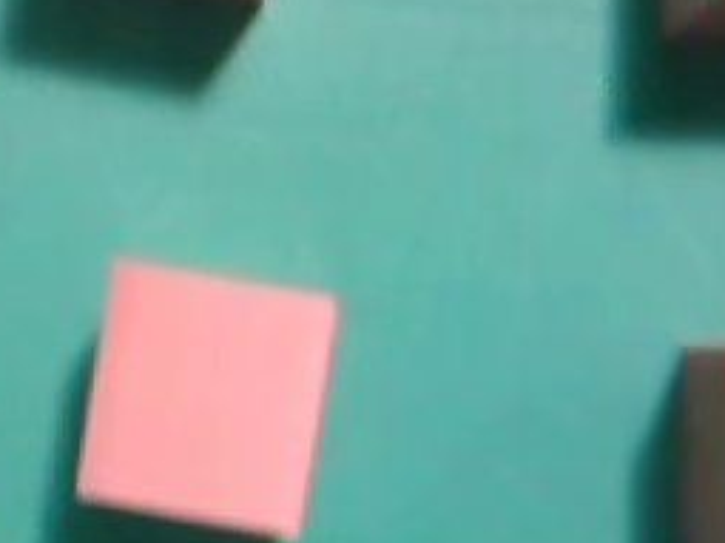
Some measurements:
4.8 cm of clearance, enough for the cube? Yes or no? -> yes
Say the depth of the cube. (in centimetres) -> 18.4 cm
